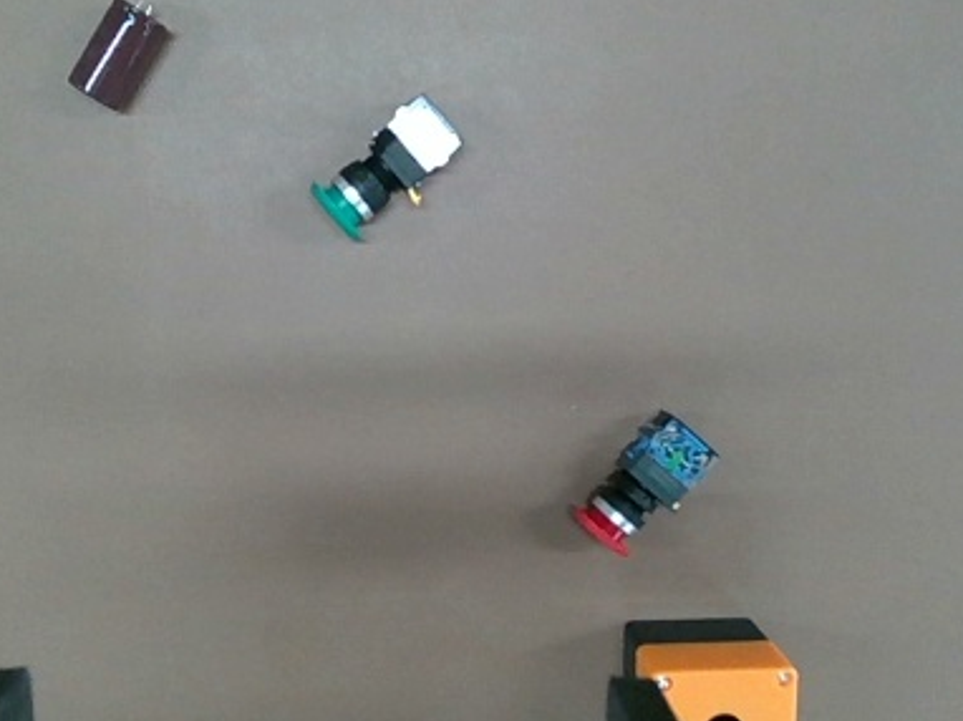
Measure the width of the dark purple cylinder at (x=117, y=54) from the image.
Something like 3.2 cm.
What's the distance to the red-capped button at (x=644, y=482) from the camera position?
The red-capped button at (x=644, y=482) sits about 52.6 cm away.
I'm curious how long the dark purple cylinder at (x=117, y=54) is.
5.4 cm.
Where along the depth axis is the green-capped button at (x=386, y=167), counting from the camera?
Around 50.5 cm.
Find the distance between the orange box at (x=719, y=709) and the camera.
51.0 cm.
